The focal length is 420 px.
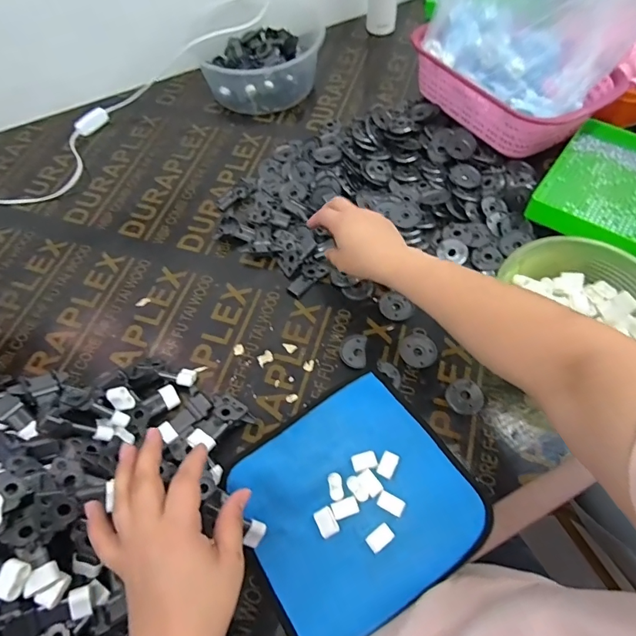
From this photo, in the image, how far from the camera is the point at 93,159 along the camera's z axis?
701 millimetres

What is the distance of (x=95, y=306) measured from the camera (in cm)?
55.9

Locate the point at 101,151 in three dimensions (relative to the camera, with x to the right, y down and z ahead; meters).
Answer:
(-0.369, -0.284, 0.711)

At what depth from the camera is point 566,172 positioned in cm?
60.7

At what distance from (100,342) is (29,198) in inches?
12.26

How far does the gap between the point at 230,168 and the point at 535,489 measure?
60.8cm

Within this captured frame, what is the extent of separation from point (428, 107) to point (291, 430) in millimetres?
580

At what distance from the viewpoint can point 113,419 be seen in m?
0.419

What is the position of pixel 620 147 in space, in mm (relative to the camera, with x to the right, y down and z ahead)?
(455, -256, 629)

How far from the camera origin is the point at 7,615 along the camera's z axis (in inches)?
13.21

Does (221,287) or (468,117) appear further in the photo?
(468,117)

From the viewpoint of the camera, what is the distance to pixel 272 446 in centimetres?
44.4

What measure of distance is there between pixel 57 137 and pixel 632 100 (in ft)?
3.062

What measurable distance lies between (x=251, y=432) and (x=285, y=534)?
0.360 feet

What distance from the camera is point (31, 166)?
27.52 inches

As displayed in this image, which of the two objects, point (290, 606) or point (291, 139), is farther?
point (291, 139)

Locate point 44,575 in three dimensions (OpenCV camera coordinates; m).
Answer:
(-0.219, 0.206, 0.334)

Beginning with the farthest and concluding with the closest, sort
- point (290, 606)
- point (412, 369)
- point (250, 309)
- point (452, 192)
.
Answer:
point (452, 192) > point (250, 309) > point (412, 369) > point (290, 606)

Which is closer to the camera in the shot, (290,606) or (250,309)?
(290,606)

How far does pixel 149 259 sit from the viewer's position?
594mm

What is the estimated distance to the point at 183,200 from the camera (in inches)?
25.56

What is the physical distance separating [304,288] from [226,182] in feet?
0.776

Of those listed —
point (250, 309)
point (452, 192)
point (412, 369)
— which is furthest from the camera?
point (452, 192)
